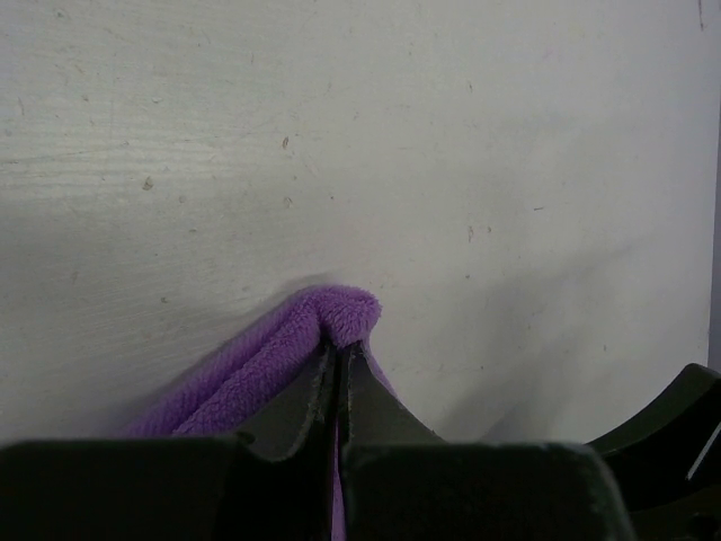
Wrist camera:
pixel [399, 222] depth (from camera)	17.4 cm
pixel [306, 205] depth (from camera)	14.6 cm
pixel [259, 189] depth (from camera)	13.5 cm
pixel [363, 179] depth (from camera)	16.1 cm
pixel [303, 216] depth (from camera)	14.6 cm
